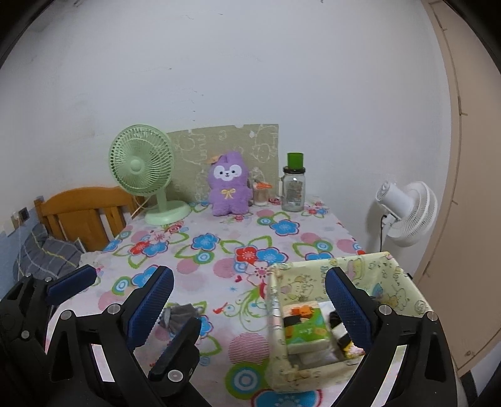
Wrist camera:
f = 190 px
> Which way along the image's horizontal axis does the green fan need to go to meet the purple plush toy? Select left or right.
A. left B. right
B. right
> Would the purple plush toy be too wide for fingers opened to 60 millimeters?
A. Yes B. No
A. Yes
